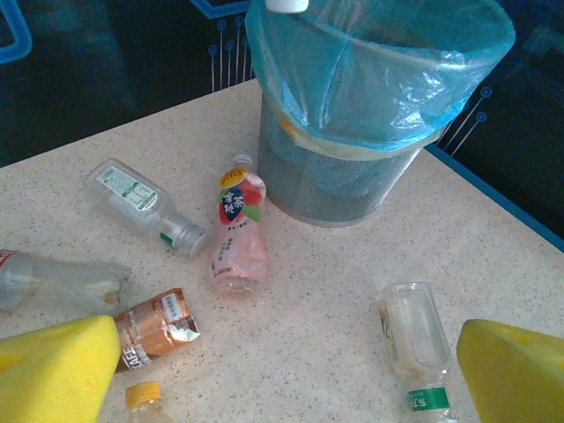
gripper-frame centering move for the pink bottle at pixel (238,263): 54 mm left; 154 mm down.
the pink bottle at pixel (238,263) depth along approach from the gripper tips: 247 mm.
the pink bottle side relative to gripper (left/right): Left.
